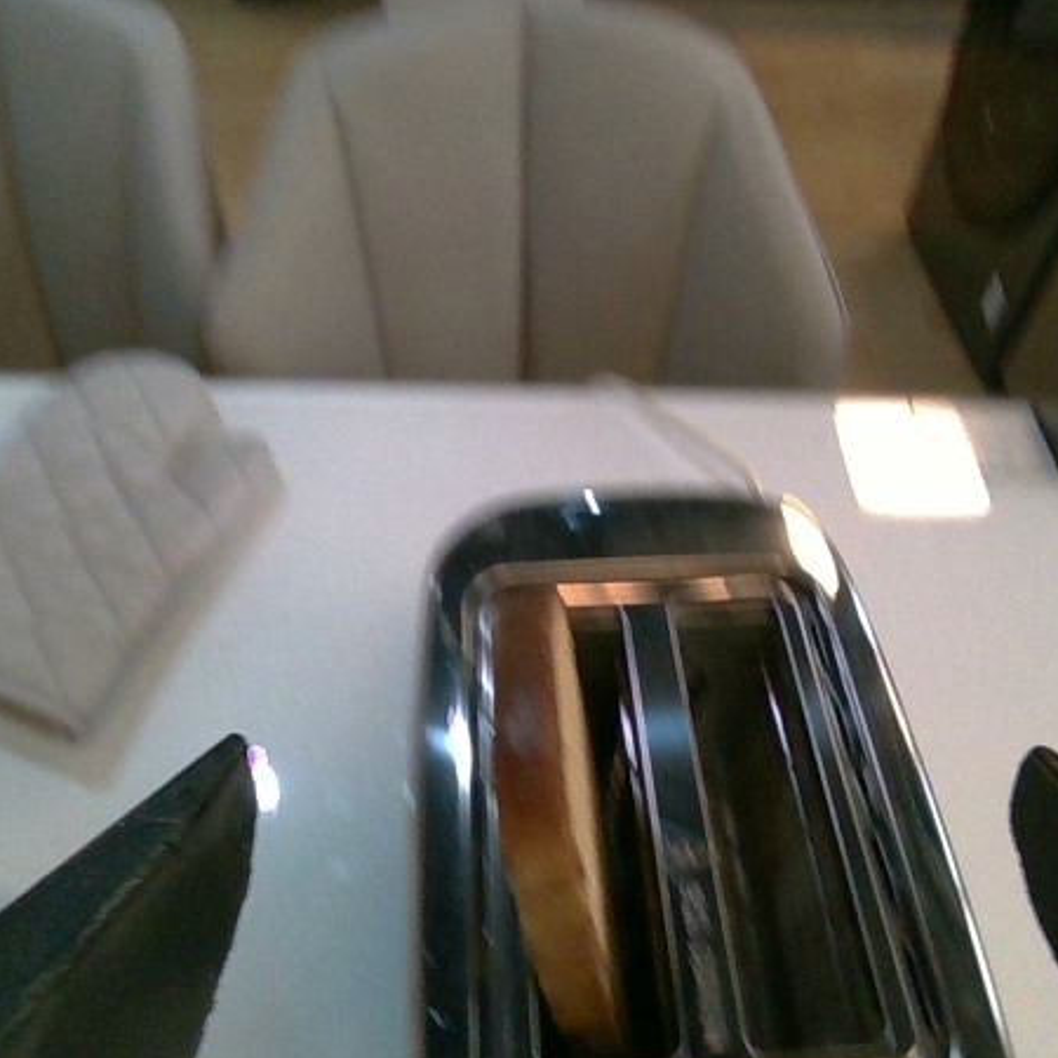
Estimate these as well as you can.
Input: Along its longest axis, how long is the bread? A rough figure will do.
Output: around 14 centimetres
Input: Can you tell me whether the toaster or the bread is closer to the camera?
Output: the bread
